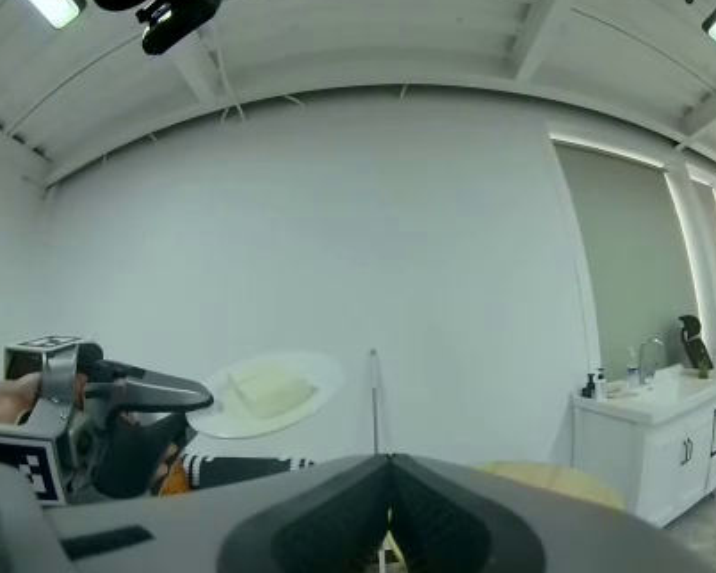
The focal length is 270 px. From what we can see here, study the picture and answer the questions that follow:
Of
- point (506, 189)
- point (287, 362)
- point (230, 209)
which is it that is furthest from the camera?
point (230, 209)

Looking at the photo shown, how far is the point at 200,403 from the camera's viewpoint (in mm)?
204

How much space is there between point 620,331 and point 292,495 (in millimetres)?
1987

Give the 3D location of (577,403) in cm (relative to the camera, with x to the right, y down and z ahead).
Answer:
(106.9, 55.3, 97.0)

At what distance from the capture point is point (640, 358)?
0.941 meters

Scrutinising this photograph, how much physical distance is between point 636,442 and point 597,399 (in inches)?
11.71

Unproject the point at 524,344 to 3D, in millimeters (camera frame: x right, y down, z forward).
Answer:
(802, 268, 1123)

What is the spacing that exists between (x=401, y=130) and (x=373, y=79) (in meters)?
0.377

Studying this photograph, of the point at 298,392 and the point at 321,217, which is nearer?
the point at 298,392

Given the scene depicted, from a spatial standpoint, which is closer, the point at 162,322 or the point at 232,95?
the point at 162,322

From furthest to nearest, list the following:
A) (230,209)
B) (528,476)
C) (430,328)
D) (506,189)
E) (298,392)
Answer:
(230,209), (506,189), (430,328), (528,476), (298,392)

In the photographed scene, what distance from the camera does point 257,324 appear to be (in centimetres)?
129.1

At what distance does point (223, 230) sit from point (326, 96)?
106.6 cm

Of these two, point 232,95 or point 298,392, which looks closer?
point 298,392

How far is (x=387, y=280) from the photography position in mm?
1273

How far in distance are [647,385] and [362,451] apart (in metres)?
1.572

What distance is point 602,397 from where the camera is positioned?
87.8 cm

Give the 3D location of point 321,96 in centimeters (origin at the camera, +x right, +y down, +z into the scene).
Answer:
(-26.6, -124.1, 162.1)

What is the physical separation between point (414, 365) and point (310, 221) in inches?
34.74

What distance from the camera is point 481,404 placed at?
1.081 meters

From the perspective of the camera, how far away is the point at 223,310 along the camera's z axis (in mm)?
1330

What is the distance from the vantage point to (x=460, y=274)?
1241 mm

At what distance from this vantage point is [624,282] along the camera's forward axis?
1.259 metres
